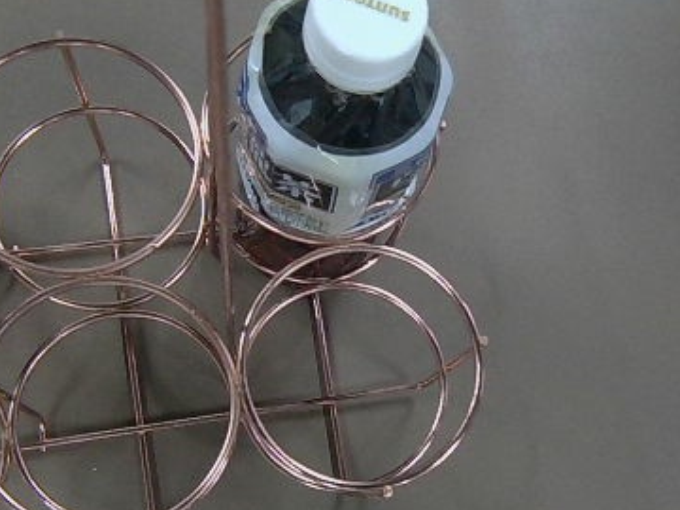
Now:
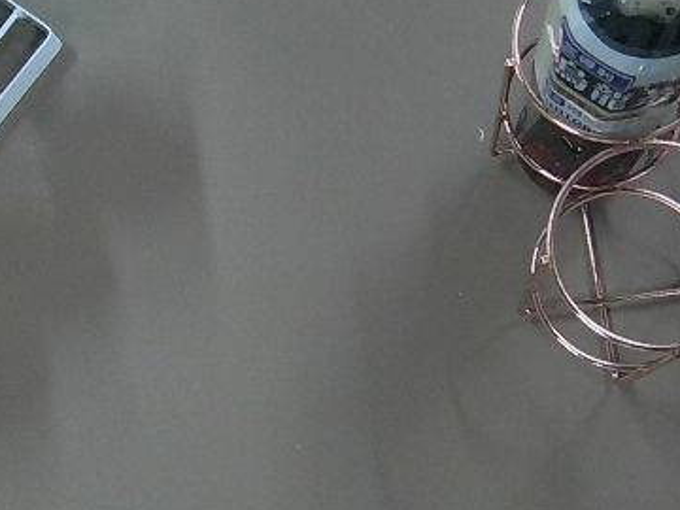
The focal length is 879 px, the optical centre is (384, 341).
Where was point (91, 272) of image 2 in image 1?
out of view
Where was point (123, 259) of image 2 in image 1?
out of view
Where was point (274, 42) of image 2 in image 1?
out of view
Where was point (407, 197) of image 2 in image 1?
out of view
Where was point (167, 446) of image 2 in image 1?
out of view
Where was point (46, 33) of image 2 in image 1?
out of view
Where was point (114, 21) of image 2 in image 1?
out of view
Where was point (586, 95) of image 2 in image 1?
out of view
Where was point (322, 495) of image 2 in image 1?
out of view
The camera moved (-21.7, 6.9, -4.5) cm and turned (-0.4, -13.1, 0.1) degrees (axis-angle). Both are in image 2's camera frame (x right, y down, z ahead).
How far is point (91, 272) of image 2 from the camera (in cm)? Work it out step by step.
Same point in image 1: out of view, so can't triangulate
Depth ≈ 47.9 cm
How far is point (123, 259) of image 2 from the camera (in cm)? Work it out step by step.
Same point in image 1: out of view, so can't triangulate
Depth ≈ 47.9 cm
